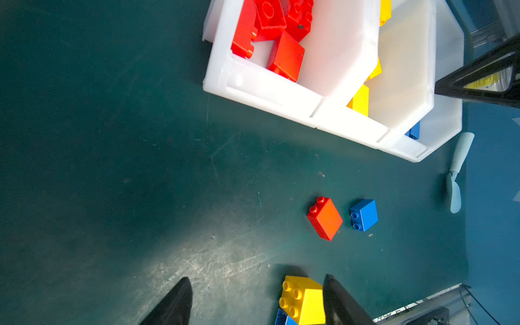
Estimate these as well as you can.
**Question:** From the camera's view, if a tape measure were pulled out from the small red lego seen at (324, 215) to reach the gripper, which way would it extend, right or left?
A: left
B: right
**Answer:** A

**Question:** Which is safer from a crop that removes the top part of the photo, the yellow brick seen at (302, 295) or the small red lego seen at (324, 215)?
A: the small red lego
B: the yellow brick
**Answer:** B

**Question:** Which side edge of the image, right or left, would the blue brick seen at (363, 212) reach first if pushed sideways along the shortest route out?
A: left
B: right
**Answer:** B

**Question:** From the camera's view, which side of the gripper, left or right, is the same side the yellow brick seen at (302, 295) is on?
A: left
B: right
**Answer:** B

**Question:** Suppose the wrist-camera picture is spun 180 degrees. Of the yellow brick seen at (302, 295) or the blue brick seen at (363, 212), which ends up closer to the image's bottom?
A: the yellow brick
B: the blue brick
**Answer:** B

